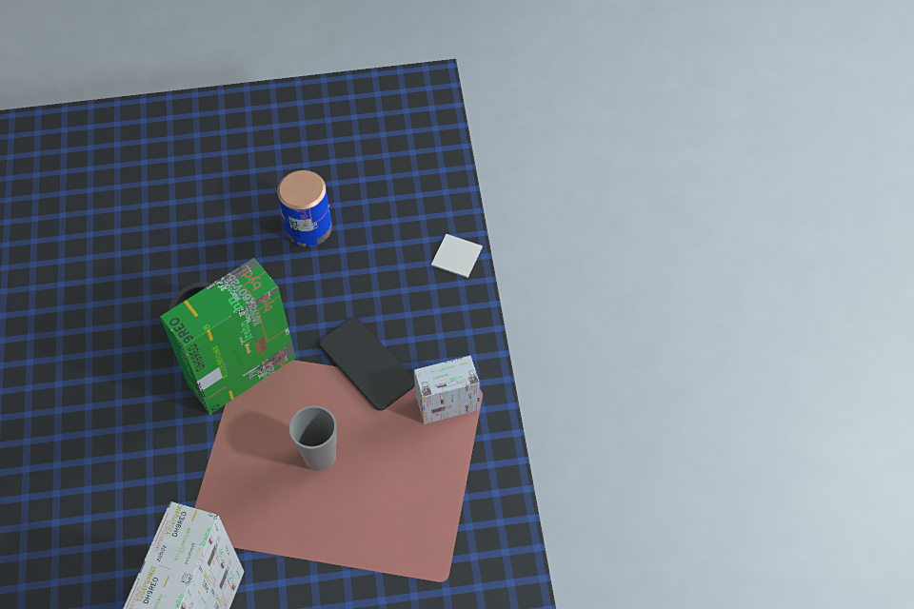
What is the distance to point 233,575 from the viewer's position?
1.733m

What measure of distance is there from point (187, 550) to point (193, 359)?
0.970 ft

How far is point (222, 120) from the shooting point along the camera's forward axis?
7.176 ft

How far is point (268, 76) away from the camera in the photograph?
119.95 inches

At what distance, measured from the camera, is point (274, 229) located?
207.1cm

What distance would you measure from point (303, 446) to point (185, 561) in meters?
0.260

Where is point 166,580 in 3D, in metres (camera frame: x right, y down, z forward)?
(-0.350, 0.333, 1.557)

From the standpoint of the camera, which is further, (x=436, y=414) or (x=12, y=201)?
(x=12, y=201)

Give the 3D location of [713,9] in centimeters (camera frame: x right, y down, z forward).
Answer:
(62.3, -71.7, 314.0)

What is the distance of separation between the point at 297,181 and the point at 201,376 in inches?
14.01

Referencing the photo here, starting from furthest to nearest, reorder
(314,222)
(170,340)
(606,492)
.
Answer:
(606,492) > (314,222) > (170,340)

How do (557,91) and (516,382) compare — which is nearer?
(516,382)

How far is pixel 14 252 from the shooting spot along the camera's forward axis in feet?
6.741

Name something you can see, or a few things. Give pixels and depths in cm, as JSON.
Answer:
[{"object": "can", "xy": [305, 207], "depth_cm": 196.2}]

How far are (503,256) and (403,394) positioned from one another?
0.919m

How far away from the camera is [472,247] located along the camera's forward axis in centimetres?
204.5

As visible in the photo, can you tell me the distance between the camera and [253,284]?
1.776m

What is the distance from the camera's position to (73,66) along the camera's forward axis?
307.0cm
